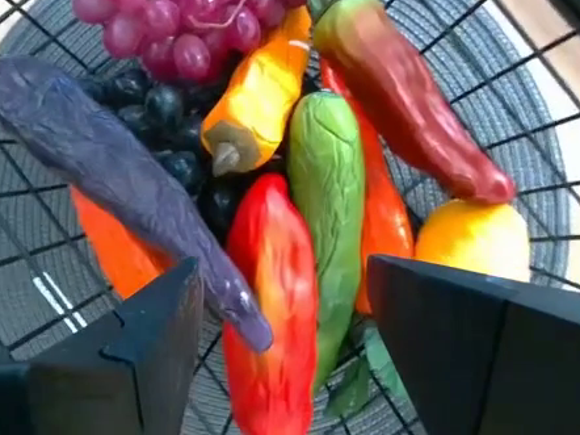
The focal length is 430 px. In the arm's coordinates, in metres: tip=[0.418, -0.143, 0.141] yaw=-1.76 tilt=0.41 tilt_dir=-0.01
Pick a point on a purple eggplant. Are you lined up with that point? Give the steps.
Purple eggplant: pixel (104, 159)
Going straight down, the gripper lands at: (283, 251)
Error right in the image ≈ -0.071 m
Error up in the image ≈ 0.037 m
Image right, in the arm's axes = (cos(yaw), sin(yaw)) = (cos(-1.76), sin(-1.76)) = (-0.188, -0.982)
Image up, in the arm's axes = (-sin(yaw), cos(yaw)) = (0.982, -0.188)
Move = error right × image right + error up × image up = -0.071 × (-0.188, -0.982) + 0.037 × (0.982, -0.188) = (0.050, 0.063) m
Target = tip + move = (0.418, -0.143) + (0.050, 0.063) = (0.468, -0.080) m
Distance to move = √(0.050² + 0.063²) = 0.080 m
Lined up (within 0.02 m)? 0.080 ≥ 0.02, so no
